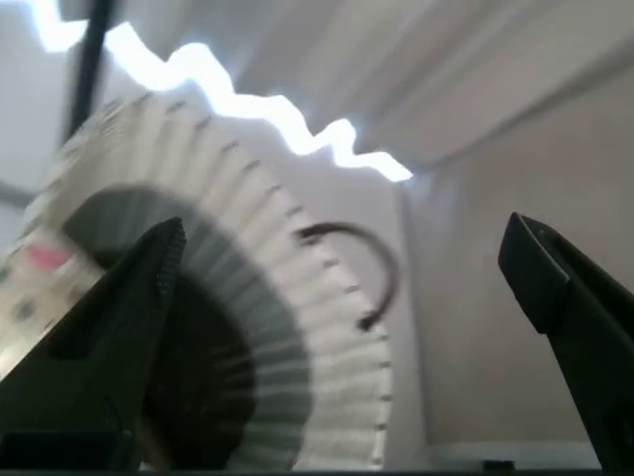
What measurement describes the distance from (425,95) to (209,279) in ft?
2.49

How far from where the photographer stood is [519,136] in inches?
44.18

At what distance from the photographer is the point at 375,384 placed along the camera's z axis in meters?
0.51

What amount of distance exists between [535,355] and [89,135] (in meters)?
0.95

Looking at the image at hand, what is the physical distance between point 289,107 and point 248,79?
0.14 m

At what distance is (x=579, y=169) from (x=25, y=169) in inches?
45.38

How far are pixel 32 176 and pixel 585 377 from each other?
89.3 centimetres

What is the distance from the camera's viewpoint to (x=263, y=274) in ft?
2.04

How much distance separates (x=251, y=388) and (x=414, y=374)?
581mm

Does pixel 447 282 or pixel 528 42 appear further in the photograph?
pixel 447 282

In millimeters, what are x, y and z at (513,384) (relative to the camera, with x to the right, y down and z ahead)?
(439, 327, 965)

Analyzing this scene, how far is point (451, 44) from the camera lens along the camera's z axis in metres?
0.98

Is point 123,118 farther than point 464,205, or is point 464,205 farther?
point 464,205

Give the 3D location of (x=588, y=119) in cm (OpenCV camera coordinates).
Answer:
(62.9, -27.5, 99.9)

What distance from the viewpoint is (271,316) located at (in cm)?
65.7

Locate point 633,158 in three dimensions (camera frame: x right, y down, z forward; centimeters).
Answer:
(66.6, -16.8, 90.7)

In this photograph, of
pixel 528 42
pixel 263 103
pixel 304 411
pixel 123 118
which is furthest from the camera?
pixel 263 103

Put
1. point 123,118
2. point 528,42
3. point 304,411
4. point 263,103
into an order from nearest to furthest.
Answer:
1. point 123,118
2. point 304,411
3. point 528,42
4. point 263,103

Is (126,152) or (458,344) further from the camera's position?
(458,344)

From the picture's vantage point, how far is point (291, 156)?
1.17 meters

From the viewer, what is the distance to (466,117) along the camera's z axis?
114.8cm

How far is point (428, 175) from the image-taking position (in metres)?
1.33

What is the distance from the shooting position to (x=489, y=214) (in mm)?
1130
